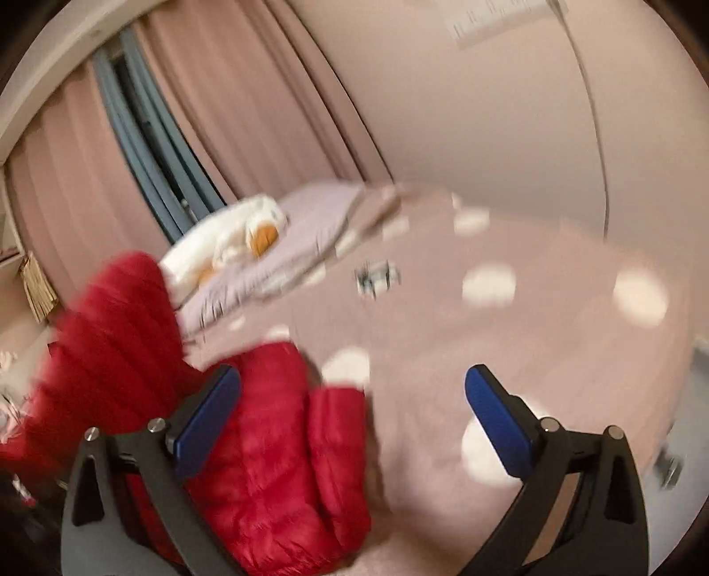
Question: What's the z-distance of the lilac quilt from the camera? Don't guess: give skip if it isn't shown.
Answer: 683 mm

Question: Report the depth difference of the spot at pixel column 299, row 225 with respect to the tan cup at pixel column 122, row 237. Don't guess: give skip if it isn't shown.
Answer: skip

